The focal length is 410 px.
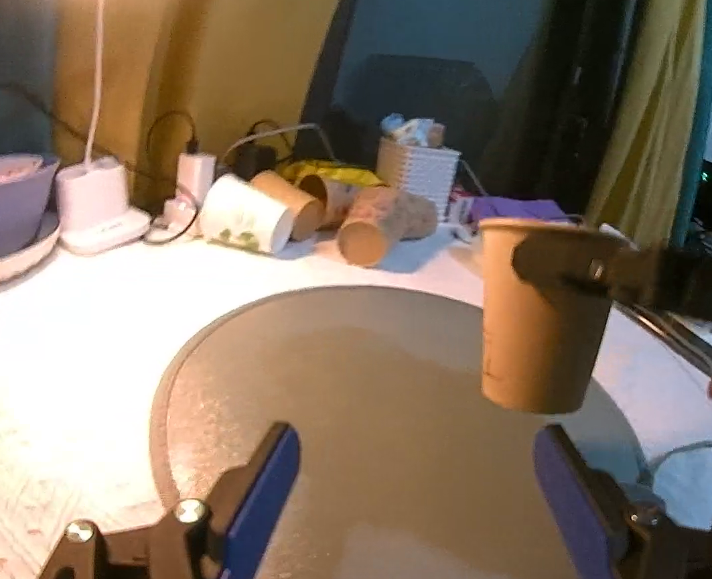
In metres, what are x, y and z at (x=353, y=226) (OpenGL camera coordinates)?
(-0.003, 0.062, -0.406)

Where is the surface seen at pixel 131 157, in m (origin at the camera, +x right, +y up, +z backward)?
(-0.263, 0.155, -0.409)

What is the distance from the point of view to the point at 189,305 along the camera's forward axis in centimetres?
30.2

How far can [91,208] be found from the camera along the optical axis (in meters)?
0.369

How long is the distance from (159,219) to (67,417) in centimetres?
31.8

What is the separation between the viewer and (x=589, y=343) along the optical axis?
151 millimetres

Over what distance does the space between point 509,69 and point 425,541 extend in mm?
1098

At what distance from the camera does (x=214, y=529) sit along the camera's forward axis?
69mm

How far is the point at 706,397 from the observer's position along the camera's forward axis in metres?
0.283

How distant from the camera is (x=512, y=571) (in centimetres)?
13.6

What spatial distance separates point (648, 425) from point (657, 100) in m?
1.098

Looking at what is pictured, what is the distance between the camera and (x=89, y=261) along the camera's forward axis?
1.109 feet

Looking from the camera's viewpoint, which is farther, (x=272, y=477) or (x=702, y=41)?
(x=702, y=41)

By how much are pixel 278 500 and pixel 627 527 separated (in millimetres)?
82

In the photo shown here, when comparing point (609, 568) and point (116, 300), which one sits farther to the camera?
point (116, 300)

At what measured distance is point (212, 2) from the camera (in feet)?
1.212

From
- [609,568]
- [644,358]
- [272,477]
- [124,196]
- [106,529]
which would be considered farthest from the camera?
[124,196]

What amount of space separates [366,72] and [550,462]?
0.678 metres

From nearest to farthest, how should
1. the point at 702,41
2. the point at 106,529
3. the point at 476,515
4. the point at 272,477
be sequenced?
the point at 272,477 → the point at 106,529 → the point at 476,515 → the point at 702,41

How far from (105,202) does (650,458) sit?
0.548 metres

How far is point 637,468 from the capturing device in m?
0.198

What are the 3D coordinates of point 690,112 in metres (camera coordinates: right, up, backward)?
(0.953, 0.563, -0.829)

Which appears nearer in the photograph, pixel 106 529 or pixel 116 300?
pixel 106 529
